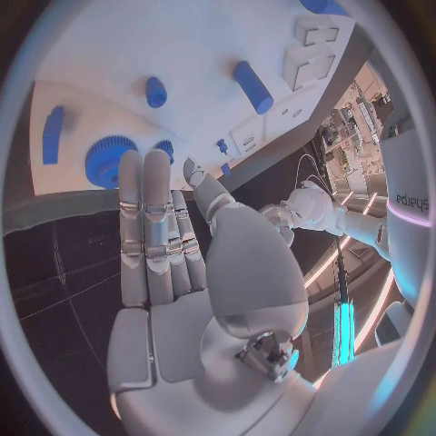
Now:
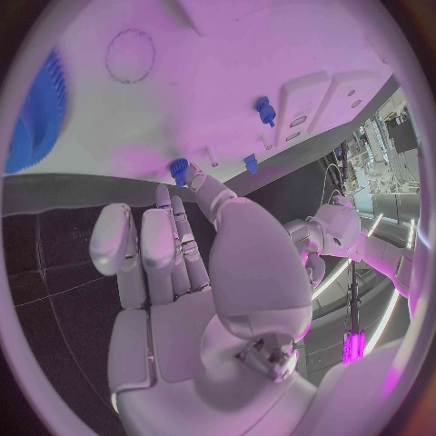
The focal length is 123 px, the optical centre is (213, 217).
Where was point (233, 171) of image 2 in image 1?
[217, 174]
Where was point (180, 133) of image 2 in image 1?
[182, 163]
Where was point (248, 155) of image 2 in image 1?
[223, 164]
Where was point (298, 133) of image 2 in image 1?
[256, 143]
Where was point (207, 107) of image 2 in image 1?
[194, 150]
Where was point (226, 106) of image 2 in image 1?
[204, 147]
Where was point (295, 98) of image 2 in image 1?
[242, 132]
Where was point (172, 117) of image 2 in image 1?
[178, 158]
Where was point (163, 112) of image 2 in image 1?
[175, 157]
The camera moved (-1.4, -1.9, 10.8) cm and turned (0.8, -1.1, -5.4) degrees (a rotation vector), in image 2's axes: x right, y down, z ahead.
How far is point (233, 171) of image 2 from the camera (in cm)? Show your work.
Same point in image 1: (217, 174)
Lens distortion: too large to triangulate
Estimated depth ≈ 24.2 cm
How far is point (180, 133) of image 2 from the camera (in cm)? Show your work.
Same point in image 1: (182, 163)
Lens distortion: too large to triangulate
Estimated depth ≈ 9.4 cm
